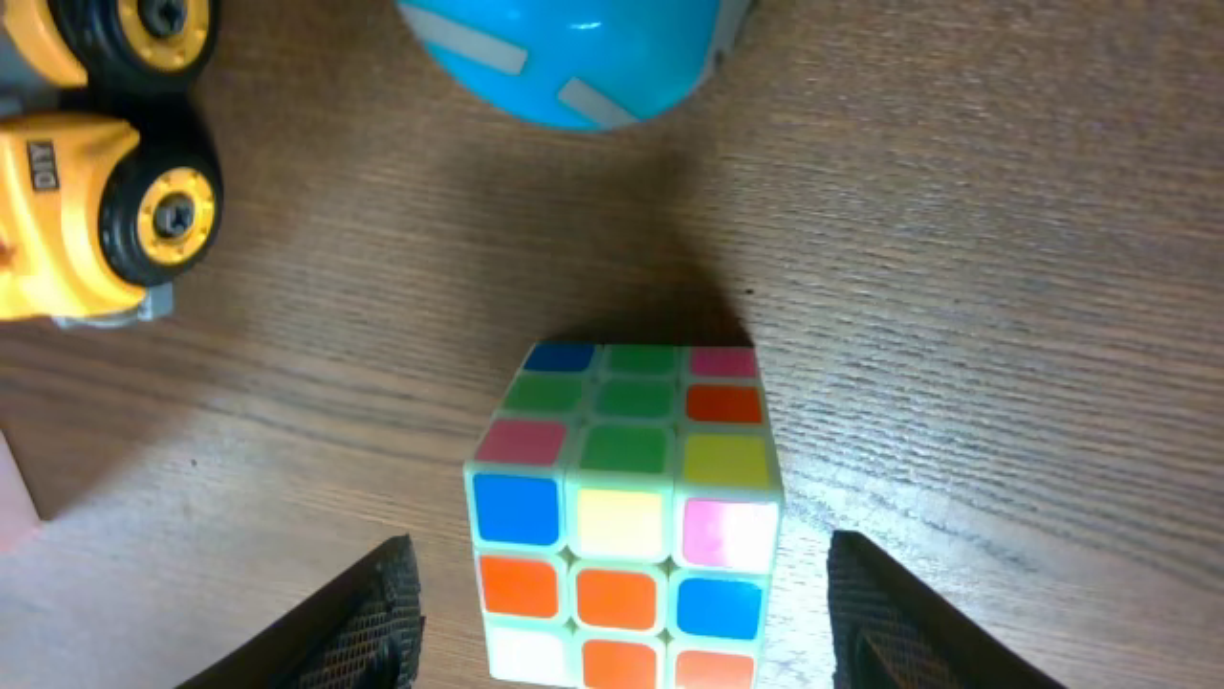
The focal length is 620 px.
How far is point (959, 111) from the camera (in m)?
0.12
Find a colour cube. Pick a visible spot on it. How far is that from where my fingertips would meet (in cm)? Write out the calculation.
Where the fingertips would meet: at (605, 570), depth ~ 9.5 cm
Colour cube: at (622, 475), depth ~ 10.6 cm
Forward = object depth - fingertip depth = 10.6 - 9.5 = 1.1 cm
Right of the fingertips ~ 0.3 cm
Down from the fingertips ~ -1.2 cm
Total distance = sqrt(forward**2 + right**2 + down**2) = sqrt(1.1**2 + 0.3**2 + (-1.2)**2) = 1.7 cm
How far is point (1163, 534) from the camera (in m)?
0.16
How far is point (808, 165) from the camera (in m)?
0.13
